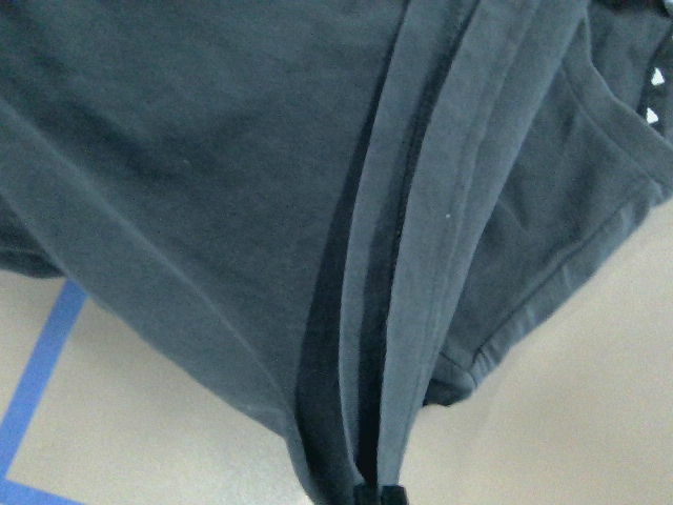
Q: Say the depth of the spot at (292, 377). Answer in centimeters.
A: 16.9 cm
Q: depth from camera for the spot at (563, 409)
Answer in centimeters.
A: 22.8 cm
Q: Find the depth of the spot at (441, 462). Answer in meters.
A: 0.218 m
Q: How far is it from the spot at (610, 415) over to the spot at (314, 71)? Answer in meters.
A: 0.208 m
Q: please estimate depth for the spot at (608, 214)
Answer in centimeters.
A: 22.0 cm
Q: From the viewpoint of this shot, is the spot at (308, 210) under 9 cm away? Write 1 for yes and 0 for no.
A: 0
